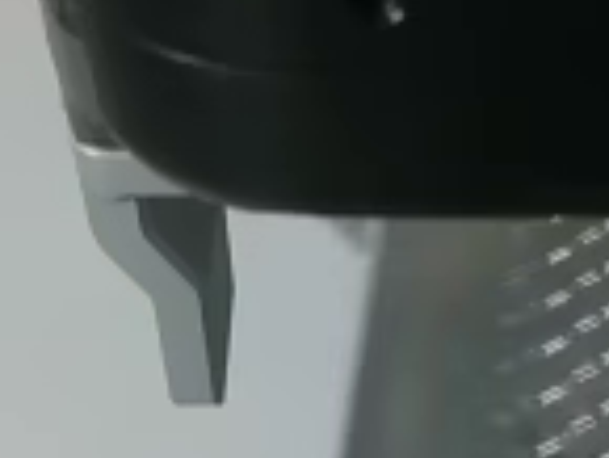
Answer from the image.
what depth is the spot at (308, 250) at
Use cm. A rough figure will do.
44 cm

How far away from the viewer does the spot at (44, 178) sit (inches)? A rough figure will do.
18 in

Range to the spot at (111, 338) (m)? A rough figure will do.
0.41 m

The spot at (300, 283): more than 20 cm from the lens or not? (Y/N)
Y

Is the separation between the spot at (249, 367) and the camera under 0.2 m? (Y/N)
N

